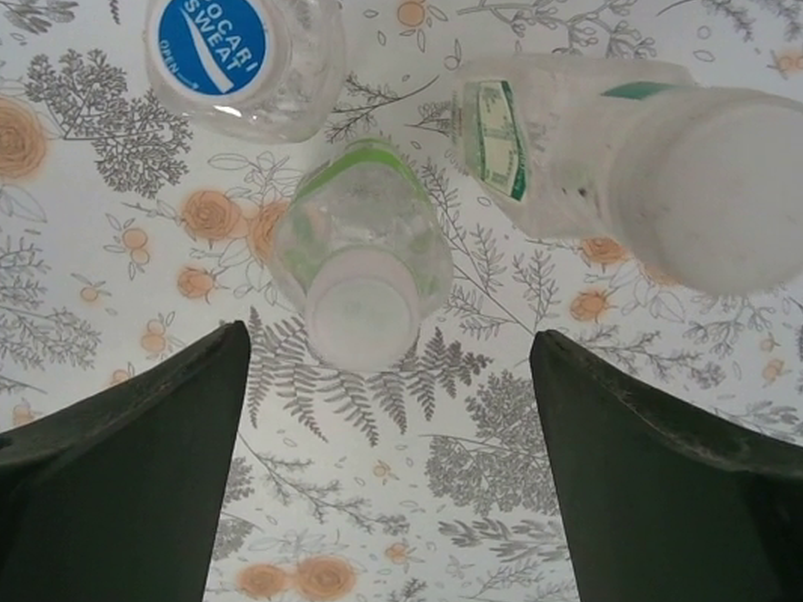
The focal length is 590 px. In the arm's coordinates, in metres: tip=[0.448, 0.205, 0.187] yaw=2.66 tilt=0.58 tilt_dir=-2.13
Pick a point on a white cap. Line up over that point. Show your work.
White cap: at (360, 300)
Going straight down, the gripper lands at: (387, 317)
Offset right in the picture ≈ -0.007 m
Offset up in the picture ≈ 0.005 m
Picture right, in the arm's axes = (cos(yaw), sin(yaw)) = (cos(2.66), sin(2.66)) = (-0.886, 0.463)
Picture up, in the arm's axes = (-sin(yaw), cos(yaw)) = (-0.463, -0.886)
Move = offset right × picture right + offset up × picture up = -0.007 × (-0.886, 0.463) + 0.005 × (-0.463, -0.886) = (0.004, -0.008) m
New position = tip + move = (0.448, 0.205) + (0.004, -0.008) = (0.452, 0.197) m
Distance to move = √(0.004² + (-0.008)²) = 0.009 m
Lined up already (within 0.02 m)? 0.009 < 0.02, so yes
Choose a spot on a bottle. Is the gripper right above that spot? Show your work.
Bottle: at (244, 23)
Going straight down, the gripper lands at: (387, 317)
Offset right in the picture ≈ -0.033 m
Offset up in the picture ≈ 0.074 m
Picture right, in the arm's axes = (cos(yaw), sin(yaw)) = (cos(2.66), sin(2.66)) = (-0.886, 0.463)
Picture up, in the arm's axes = (-sin(yaw), cos(yaw)) = (-0.463, -0.886)
Move = offset right × picture right + offset up × picture up = -0.033 × (-0.886, 0.463) + 0.074 × (-0.463, -0.886) = (-0.005, -0.081) m
New position = tip + move = (0.448, 0.205) + (-0.005, -0.081) = (0.443, 0.124) m
Distance to move = √((-0.005)² + (-0.081)²) = 0.081 m
Lined up (within 0.02 m)? 0.081 ≥ 0.02, so no
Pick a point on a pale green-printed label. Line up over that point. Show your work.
Pale green-printed label: at (494, 154)
Going straight down, the gripper lands at: (387, 317)
Offset right in the picture ≈ 0.041 m
Offset up in the picture ≈ 0.036 m
Picture right, in the arm's axes = (cos(yaw), sin(yaw)) = (cos(2.66), sin(2.66)) = (-0.886, 0.463)
Picture up, in the arm's axes = (-sin(yaw), cos(yaw)) = (-0.463, -0.886)
Move = offset right × picture right + offset up × picture up = 0.041 × (-0.886, 0.463) + 0.036 × (-0.463, -0.886) = (-0.053, -0.013) m
New position = tip + move = (0.448, 0.205) + (-0.053, -0.013) = (0.395, 0.192) m
Distance to move = √((-0.053)² + (-0.013)²) = 0.055 m
Lined up already (within 0.02 m)? 0.055 ≥ 0.02, so no
